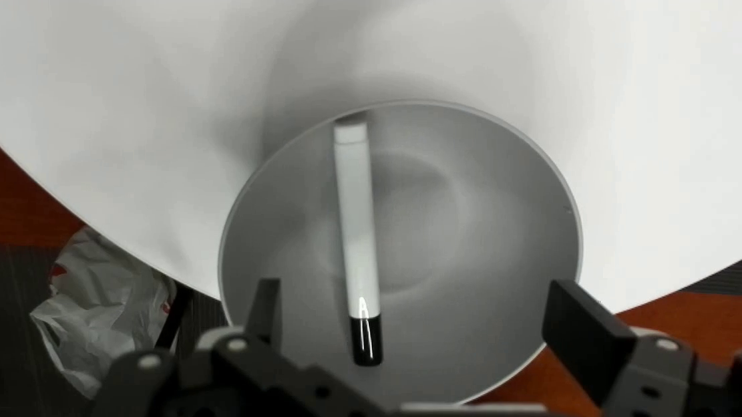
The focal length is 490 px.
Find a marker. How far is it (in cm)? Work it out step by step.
Location: (360, 227)
Edge pixels: (342, 243), (375, 240)
Size in pixels = √((375 − 342)² + (243 − 240)²) = 33 px
Physical size ≈ 1.8 cm
Depth = focal length × physical size / size in pixels = 490 × 1.8 / 33 = 26.7 cm
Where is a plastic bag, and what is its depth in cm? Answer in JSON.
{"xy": [109, 307], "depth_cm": 92.0}
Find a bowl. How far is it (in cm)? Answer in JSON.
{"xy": [489, 214], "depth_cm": 27.3}
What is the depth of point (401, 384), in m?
0.277
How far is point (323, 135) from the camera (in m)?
0.247
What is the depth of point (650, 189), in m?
0.291
